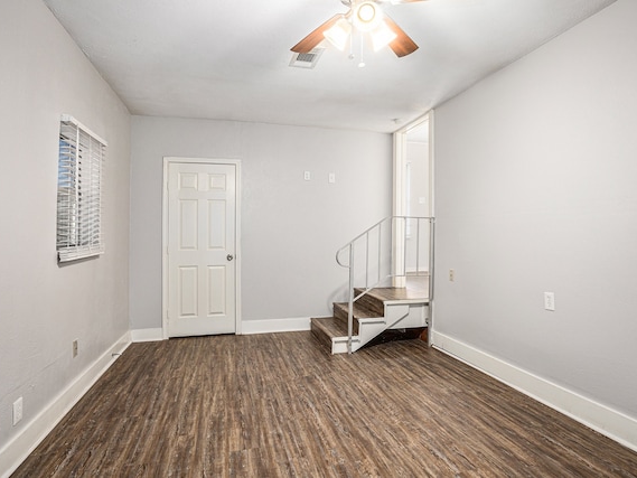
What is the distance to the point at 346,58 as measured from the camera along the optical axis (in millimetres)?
3048

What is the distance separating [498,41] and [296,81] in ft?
5.41

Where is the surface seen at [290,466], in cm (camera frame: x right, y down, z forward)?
(-15, 119, 206)

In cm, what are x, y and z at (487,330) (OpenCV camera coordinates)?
(149, 81, 344)

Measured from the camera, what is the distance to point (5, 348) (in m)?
1.98

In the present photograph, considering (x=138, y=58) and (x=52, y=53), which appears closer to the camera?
(x=52, y=53)

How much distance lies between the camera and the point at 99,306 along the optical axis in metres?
3.45

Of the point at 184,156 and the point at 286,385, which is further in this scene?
the point at 184,156

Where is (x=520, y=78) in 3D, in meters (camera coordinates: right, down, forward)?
(1.58, -1.25, 3.05)

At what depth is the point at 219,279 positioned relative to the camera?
4754 mm

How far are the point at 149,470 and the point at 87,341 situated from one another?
1550 mm

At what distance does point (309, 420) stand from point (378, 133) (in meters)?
3.84

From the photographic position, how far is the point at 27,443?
2166 millimetres

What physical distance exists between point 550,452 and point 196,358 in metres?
3.02

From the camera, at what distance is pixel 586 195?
2.54 m

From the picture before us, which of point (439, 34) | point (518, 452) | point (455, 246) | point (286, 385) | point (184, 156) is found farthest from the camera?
point (184, 156)

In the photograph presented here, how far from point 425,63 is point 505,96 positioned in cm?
73

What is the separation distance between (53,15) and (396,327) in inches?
151

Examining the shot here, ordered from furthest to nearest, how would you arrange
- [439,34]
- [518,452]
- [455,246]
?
[455,246] > [439,34] > [518,452]

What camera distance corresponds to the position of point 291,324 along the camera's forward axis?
4.96 metres

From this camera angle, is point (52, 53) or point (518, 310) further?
point (518, 310)

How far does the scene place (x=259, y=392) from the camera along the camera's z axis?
3.04 metres

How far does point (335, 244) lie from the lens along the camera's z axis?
16.8ft
